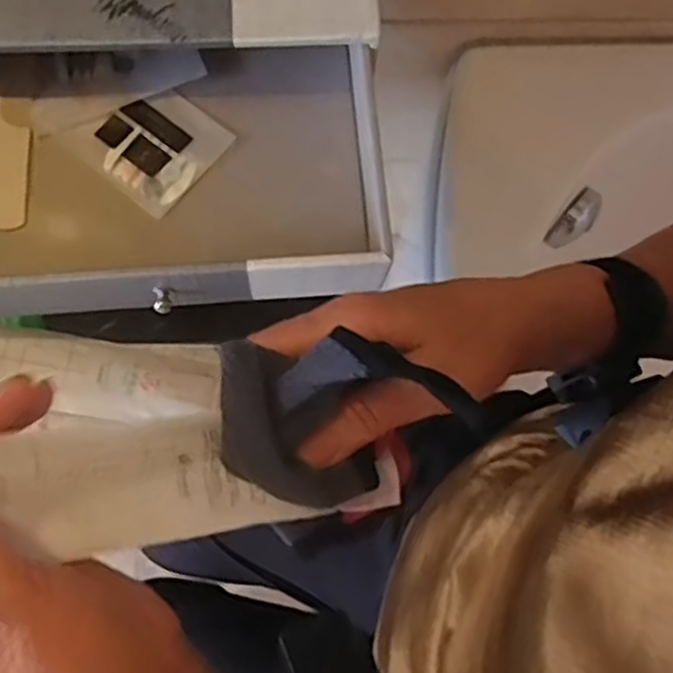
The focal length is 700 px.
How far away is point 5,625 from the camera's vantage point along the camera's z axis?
0.668 ft

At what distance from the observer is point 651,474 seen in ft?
0.886

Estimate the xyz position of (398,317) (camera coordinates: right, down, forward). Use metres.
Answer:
(0.024, -0.009, 0.279)

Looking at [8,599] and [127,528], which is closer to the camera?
[8,599]

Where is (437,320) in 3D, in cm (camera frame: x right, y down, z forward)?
(4.0, -0.7, 28.3)

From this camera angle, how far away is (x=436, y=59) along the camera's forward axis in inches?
30.55

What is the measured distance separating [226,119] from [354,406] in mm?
217

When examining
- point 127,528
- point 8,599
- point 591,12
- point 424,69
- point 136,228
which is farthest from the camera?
point 424,69

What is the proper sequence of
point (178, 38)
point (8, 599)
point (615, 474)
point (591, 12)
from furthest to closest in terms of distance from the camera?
point (591, 12), point (178, 38), point (615, 474), point (8, 599)

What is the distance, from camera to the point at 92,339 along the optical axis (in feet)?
1.390

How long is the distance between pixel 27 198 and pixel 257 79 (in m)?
0.154

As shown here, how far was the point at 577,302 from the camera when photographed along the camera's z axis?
32.0 cm

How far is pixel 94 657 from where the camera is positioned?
0.696ft

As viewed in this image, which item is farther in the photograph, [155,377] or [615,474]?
[155,377]

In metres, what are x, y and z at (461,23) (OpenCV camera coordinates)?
(0.135, -0.340, 0.723)

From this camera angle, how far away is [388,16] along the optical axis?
2.299 feet

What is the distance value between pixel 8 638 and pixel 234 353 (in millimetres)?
110

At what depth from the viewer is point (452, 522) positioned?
424 mm

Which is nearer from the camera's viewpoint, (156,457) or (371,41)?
(156,457)

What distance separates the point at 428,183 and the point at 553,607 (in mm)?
543

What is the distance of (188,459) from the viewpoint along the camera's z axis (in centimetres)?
26.6

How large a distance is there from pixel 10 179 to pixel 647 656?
37.9cm

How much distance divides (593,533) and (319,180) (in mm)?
238
